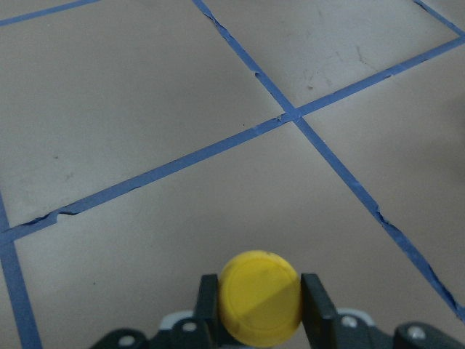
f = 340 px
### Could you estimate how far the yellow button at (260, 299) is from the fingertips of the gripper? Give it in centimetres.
roughly 1.9 cm

